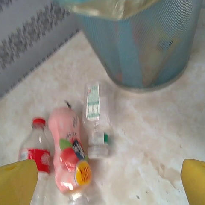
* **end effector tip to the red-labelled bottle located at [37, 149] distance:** 29 cm
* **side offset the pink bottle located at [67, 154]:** left by 7 cm
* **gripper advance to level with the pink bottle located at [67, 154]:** 17 cm
